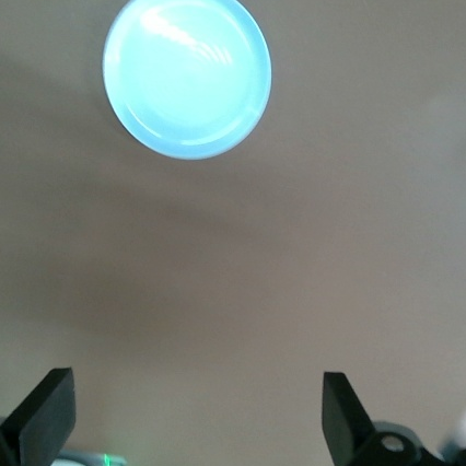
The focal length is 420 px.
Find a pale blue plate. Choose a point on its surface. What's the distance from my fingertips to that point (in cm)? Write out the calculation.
Where the fingertips would meet: pixel (202, 382), depth ≈ 16.4 cm
Pale blue plate: pixel (187, 62), depth ≈ 47.7 cm
Forward = object depth - fingertip depth = 47.7 - 16.4 = 31.3 cm
Right of the fingertips ≈ -3.7 cm
Down from the fingertips ≈ -24.7 cm
Total distance = √(forward² + right² + down²) = √(31.3² + (-3.7)² + (-24.7)²) = 40.0 cm
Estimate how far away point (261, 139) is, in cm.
52.8
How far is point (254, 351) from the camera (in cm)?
65.1
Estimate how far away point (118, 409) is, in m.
0.648
